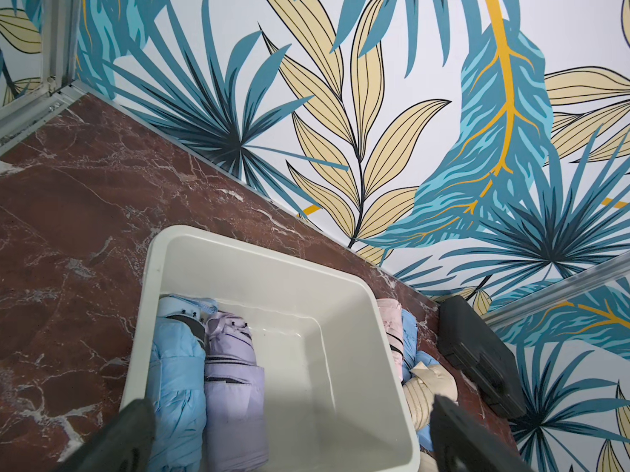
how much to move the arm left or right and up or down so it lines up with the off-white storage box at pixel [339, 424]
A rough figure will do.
7 cm to the right, 28 cm down.
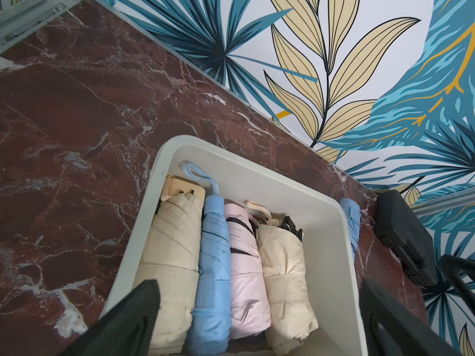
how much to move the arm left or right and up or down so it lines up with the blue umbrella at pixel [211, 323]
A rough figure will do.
5 cm to the left, 13 cm down.
